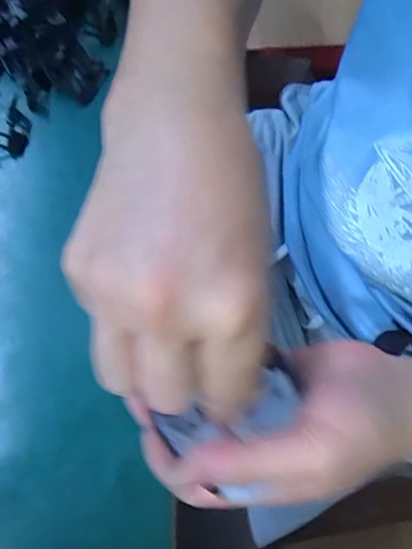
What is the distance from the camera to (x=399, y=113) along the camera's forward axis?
29.3 cm

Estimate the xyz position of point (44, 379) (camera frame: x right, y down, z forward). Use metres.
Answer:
(-0.110, 0.071, 0.294)

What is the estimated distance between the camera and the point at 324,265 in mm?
369

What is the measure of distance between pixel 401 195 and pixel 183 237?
21.2 centimetres

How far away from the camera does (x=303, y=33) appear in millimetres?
552

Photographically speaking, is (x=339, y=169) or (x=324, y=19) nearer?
(x=339, y=169)

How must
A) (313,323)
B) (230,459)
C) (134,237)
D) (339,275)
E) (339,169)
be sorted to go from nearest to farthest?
(134,237) → (230,459) → (339,169) → (339,275) → (313,323)

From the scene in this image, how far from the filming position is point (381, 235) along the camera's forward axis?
1.047 feet

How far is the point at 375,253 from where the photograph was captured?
322mm

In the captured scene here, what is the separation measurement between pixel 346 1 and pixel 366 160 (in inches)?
13.98

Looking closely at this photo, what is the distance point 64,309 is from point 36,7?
252 millimetres

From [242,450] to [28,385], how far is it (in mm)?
170

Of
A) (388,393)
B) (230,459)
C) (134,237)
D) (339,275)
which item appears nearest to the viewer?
(134,237)

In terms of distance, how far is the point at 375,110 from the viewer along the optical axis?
29.9cm

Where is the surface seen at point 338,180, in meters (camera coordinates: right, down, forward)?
(0.099, -0.070, 0.329)

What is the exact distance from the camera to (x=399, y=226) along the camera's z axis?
0.310 metres

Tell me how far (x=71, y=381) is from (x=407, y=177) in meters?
0.266

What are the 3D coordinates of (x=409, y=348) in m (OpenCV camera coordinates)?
(0.151, 0.055, 0.327)

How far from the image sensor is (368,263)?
0.325 meters

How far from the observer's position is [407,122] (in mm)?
293

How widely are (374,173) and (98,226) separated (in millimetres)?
226

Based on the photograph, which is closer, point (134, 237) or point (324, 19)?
point (134, 237)

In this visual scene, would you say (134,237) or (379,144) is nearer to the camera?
(134,237)
